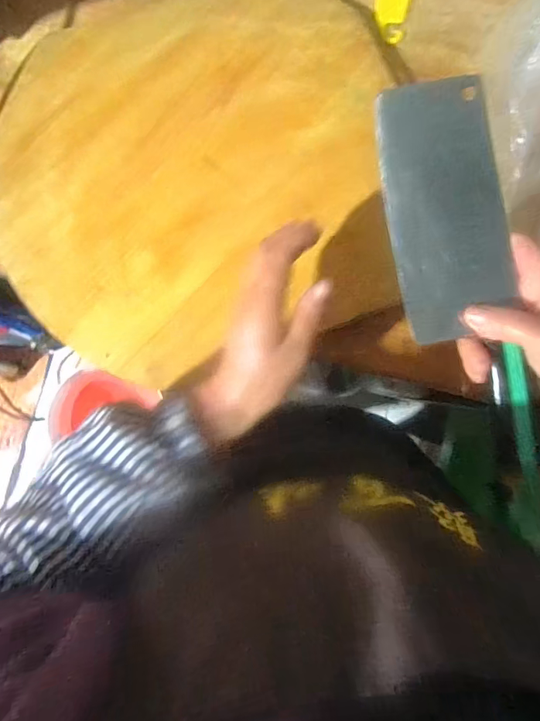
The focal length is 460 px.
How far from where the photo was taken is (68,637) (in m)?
0.209

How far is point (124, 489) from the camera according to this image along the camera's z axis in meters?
0.287

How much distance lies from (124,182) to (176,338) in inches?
6.04

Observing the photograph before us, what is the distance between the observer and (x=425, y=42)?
439 mm

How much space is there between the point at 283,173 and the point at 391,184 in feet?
0.504

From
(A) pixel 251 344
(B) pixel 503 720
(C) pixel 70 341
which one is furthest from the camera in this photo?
(C) pixel 70 341

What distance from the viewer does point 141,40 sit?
410 mm

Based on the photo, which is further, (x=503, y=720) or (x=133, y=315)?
(x=133, y=315)

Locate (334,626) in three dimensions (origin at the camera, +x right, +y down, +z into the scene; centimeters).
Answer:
(2.6, 10.4, 18.9)

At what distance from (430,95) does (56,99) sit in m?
0.332

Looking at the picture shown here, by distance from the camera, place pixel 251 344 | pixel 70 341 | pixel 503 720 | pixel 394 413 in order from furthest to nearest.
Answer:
pixel 394 413 > pixel 70 341 > pixel 251 344 > pixel 503 720

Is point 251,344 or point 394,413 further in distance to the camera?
point 394,413

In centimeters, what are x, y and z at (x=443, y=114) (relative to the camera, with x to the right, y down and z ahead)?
(11.7, -16.6, 28.9)

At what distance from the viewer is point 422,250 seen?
0.985 ft

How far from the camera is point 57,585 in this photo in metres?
0.271

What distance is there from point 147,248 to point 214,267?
63 mm

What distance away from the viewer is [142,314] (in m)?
0.409

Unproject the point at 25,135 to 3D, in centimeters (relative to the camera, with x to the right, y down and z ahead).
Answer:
(-22.2, -20.5, 41.0)

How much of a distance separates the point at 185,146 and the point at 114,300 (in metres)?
0.158

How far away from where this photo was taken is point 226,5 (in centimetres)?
41.2

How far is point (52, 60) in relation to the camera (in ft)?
1.335

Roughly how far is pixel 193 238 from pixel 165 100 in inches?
5.32

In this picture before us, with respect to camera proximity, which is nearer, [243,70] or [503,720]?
[503,720]
